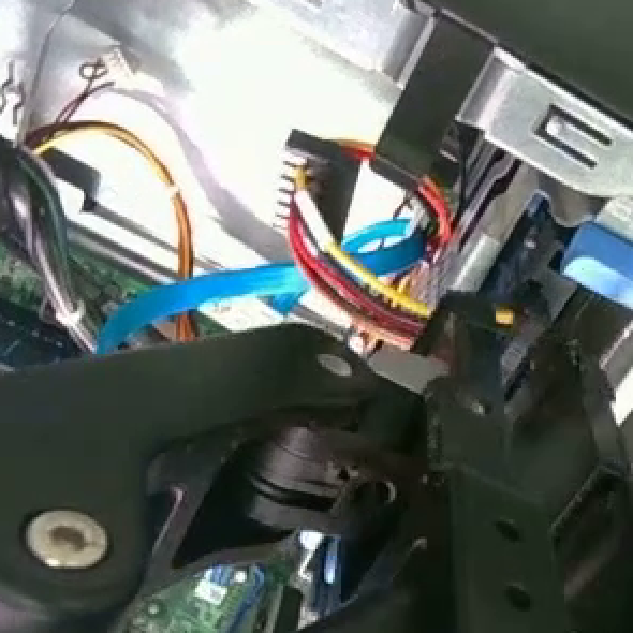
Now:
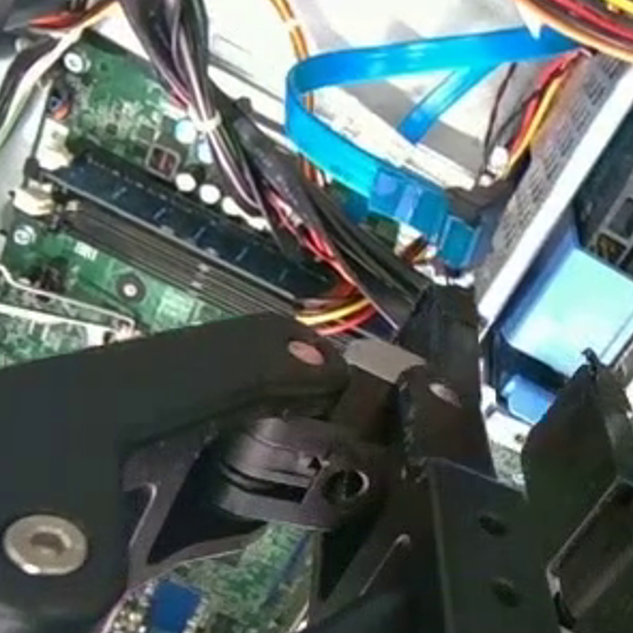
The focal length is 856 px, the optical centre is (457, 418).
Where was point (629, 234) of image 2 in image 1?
hidden
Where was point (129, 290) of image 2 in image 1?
hidden
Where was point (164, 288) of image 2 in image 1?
hidden
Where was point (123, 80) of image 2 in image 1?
hidden
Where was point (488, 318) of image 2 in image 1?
[310, 546]
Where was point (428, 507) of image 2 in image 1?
on the gripper
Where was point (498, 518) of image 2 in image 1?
on the gripper
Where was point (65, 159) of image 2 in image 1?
out of view
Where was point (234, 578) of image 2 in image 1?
out of view
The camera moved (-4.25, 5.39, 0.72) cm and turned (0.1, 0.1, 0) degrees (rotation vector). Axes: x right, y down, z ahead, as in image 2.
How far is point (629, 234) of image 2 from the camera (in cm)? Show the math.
Match in image 1: hidden, so can't triangulate
Depth by eye ≈ 18.0 cm
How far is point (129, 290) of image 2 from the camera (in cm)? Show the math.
Match in image 1: hidden, so can't triangulate
Depth by eye ≈ 33.9 cm
